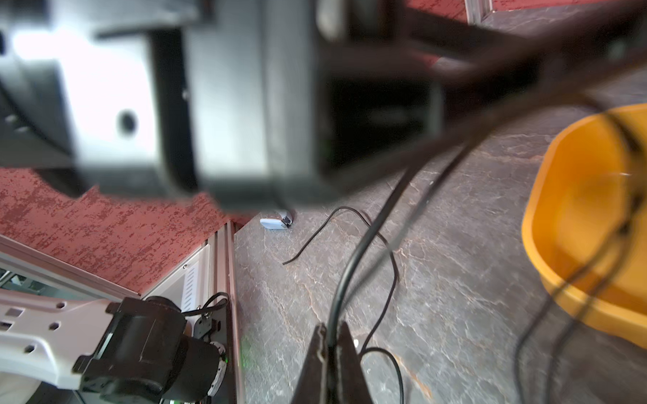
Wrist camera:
is the spot at pixel (x=255, y=325) further away than 50cm from cam
Write 1 for yes and 0 for no.
Answer: 0
distance from camera to the spot at pixel (x=403, y=324)?
Answer: 24.7cm.
What's the spatial distance between the spot at pixel (x=238, y=246) and the spot at pixel (x=403, y=324)?
Answer: 36.0cm.
I want to know how far the spot at pixel (x=238, y=246) is from the camera.
Answer: 50.0cm.
